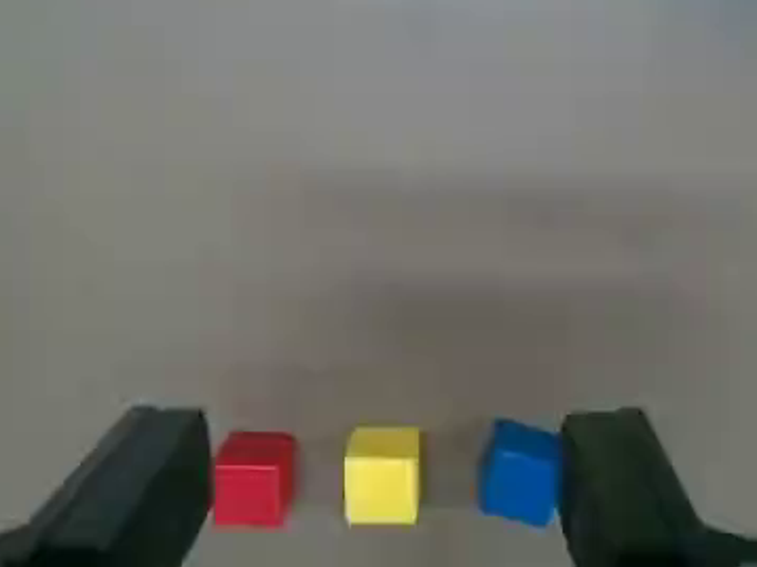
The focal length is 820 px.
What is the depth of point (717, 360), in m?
0.588
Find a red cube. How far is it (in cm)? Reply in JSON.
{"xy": [254, 466], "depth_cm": 56.4}
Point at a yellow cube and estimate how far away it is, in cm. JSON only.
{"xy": [381, 455], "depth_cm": 56.4}
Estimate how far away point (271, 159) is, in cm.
57.8
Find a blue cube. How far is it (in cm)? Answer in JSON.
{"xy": [523, 462], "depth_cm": 55.6}
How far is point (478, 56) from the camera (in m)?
0.560
